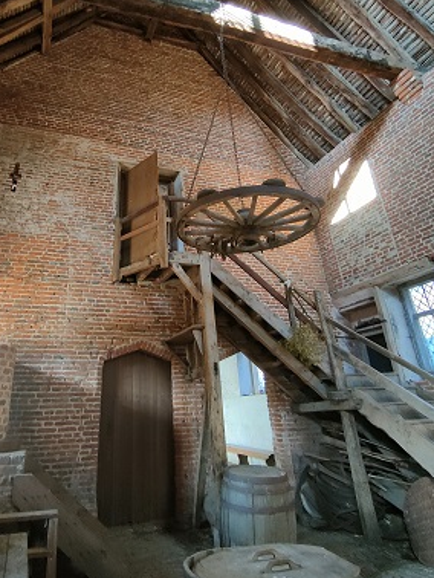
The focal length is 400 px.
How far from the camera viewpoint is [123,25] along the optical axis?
819 cm

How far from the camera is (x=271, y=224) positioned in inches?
164

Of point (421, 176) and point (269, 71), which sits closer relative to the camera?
point (421, 176)

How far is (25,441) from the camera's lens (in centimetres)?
547

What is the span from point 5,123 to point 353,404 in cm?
714

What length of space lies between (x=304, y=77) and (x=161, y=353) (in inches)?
238

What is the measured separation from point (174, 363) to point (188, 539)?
2313mm

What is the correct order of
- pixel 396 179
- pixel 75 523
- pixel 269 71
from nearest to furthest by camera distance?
pixel 75 523 < pixel 396 179 < pixel 269 71

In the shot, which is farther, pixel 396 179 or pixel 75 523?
pixel 396 179

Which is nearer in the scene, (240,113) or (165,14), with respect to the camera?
(165,14)

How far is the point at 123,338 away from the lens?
643cm

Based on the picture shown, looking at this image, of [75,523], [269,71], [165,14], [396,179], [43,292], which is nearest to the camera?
[75,523]

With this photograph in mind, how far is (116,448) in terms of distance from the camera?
6.23 meters

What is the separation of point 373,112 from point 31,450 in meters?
7.94

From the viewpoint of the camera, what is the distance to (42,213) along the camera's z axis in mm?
6376

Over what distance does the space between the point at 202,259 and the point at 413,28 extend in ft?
16.0

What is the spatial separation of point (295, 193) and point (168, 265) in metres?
2.68

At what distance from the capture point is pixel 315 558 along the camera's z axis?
9.88ft

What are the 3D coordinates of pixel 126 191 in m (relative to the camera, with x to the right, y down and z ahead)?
(-1.73, -1.85, 7.29)

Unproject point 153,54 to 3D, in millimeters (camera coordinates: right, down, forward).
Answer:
(-1439, -5348, 8452)

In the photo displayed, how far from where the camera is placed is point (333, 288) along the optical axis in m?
8.38

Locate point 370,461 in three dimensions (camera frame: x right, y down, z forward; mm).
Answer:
(2034, 2271, 6109)

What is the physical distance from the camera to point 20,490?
3317 millimetres
